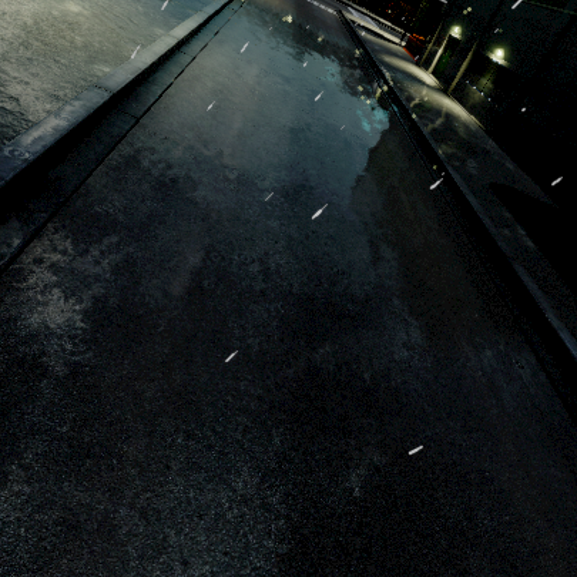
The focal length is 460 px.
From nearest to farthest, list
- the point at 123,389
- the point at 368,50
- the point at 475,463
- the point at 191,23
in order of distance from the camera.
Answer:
the point at 123,389 < the point at 475,463 < the point at 191,23 < the point at 368,50

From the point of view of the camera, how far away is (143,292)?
445cm

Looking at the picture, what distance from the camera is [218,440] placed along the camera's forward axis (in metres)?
3.45

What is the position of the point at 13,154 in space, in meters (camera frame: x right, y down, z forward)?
(-2.83, -1.35, 4.90)

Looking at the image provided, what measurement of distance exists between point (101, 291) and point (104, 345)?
0.68m

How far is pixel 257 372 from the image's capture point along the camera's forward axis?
165 inches

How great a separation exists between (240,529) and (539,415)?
4223 mm

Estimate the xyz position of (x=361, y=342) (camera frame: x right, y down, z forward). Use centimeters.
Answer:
(84, 64, 519)

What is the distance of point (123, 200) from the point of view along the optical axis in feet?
18.3

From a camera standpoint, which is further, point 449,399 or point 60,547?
point 449,399

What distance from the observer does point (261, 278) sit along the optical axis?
542 centimetres

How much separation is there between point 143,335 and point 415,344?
3.28m

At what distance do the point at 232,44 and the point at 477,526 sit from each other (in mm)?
14931

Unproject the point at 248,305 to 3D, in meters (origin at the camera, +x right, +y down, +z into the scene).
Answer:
(-0.42, 0.21, 4.92)

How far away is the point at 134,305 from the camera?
14.0 ft

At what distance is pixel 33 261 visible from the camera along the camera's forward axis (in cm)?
422

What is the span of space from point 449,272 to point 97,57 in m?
8.06

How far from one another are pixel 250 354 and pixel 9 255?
2269 millimetres

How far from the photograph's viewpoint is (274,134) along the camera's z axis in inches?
382

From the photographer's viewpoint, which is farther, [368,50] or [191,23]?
[368,50]

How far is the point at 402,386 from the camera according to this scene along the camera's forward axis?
15.9 feet

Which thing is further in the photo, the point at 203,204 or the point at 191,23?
the point at 191,23

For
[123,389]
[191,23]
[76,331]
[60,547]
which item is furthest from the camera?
[191,23]
